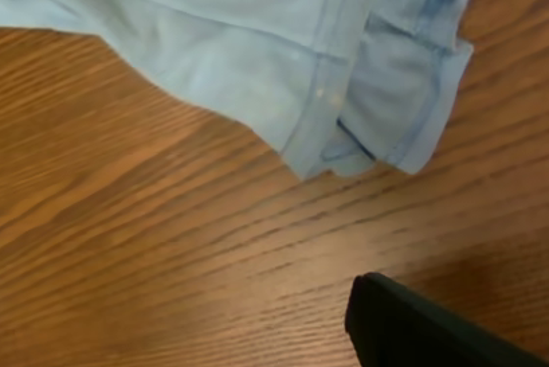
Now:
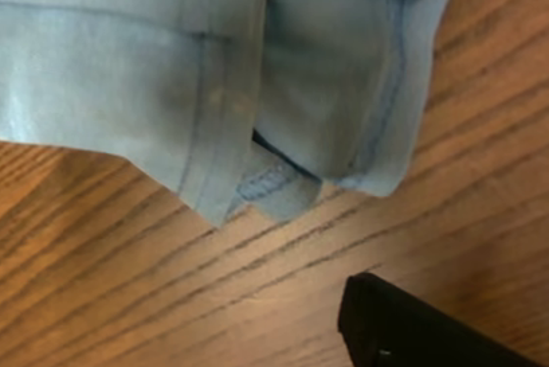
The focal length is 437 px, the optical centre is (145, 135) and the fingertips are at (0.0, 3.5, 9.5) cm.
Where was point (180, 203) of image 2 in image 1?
[279, 162]
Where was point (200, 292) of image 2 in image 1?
[277, 231]
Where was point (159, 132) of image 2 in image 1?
[279, 110]
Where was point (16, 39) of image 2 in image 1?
[211, 41]
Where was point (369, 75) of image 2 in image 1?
[414, 97]
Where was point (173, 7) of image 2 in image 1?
[309, 37]
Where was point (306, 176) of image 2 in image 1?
[365, 152]
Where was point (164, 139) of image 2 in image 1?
[282, 115]
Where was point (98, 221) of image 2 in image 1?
[219, 169]
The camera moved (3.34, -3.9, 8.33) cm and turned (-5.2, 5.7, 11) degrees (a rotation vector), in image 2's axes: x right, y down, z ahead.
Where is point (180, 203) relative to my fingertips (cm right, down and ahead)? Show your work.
Same point in image 1: (279, 162)
Lens distortion: small
With the camera's turn undone = (279, 162) rotated by (5.2, -5.7, -11) degrees = (232, 101)
Shift in y = 101 - 203 = -102 px
Pixels from centre = 101 - 135 = -34 px
Depth = (focal length · move down - pixels from centre · move ahead) / shift = (437 · (-3.9) - (-34) · 8.33) / (-102) = (-1704.3 - (-283.22)) / (-102) = -1421.08 / (-102) = 13.9 cm
Right of the camera = (x - centre x) · depth / focal length = (180 - 145) · 13.9 / 437 = 1.1 cm
Down from the camera = (y - centre y) · depth / focal length = (203 - 135) · 13.9 / 437 = 2.2 cm
Offset = (right, down, depth) - fingertips = (1.1, 2.2, 13.9) - (0.0, 3.5, 9.5) = (1.1, -1.3, 4.4) cm
Would the fingertips close on that exact spot? no
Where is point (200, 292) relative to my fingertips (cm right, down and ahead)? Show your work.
Same point in image 1: (277, 231)
Lens distortion: small
With the camera's turn undone = (277, 231) rotated by (5.2, -5.7, -11) degrees = (241, 167)
Shift in y = 167 - 292 = -125 px
Pixels from centre = 167 - 135 = 32 px
Depth = (focal length · move down - pixels from centre · move ahead) / shift = (437 · (-3.9) - 32 · 8.33) / (-125) = (-1704.3 - 266.56) / (-125) = -1970.86 / (-125) = 15.8 cm
Right of the camera = (x - centre x) · depth / focal length = (200 - 145) · 15.8 / 437 = 2.0 cm
Down from the camera = (y - centre y) · depth / focal length = (292 - 135) · 15.8 / 437 = 5.7 cm
Offset = (right, down, depth) - fingertips = (2.0, 5.7, 15.8) - (0.0, 3.5, 9.5) = (2.0, 2.2, 6.3) cm
Would the fingertips close on that exact spot? no
